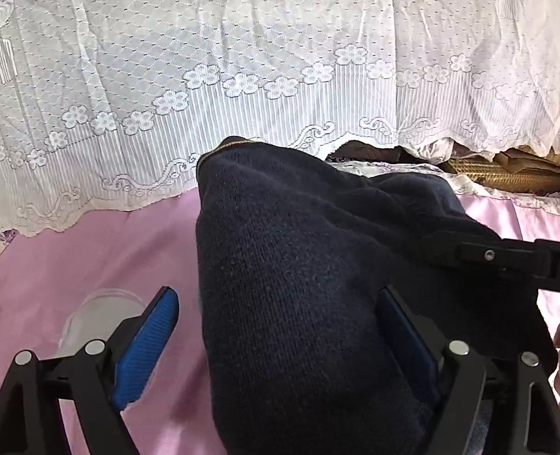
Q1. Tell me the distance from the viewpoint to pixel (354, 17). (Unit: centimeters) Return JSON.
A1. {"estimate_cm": 32.4}

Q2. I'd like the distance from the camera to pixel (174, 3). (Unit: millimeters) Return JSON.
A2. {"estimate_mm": 271}

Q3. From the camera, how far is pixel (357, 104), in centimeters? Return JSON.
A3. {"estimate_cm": 43.0}

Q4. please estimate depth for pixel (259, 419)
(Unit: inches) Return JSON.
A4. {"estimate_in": 2.8}

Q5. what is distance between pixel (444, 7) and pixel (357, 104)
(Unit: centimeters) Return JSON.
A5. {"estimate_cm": 25.0}

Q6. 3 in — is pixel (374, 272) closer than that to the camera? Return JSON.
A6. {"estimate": false}

